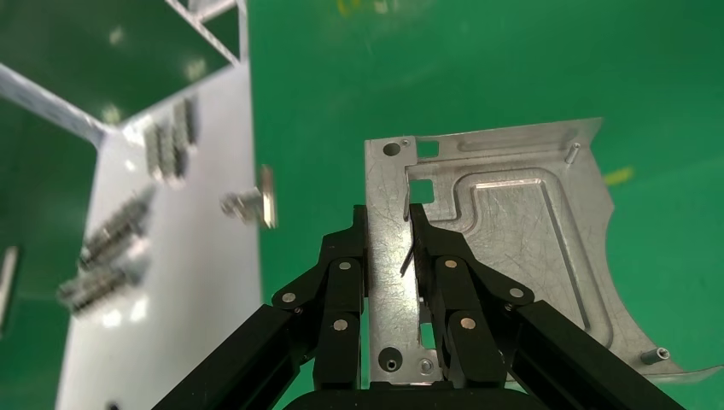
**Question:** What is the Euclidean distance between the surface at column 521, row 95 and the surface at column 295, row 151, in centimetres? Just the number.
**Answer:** 25.4

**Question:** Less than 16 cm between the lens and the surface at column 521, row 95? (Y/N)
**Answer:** N.

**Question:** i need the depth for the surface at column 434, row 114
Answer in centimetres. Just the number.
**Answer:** 39.3

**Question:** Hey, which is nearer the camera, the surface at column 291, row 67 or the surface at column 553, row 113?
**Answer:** surface at column 553, row 113

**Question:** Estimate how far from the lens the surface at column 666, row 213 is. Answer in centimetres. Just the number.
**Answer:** 28.5

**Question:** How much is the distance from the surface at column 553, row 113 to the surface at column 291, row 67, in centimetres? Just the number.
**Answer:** 33.4

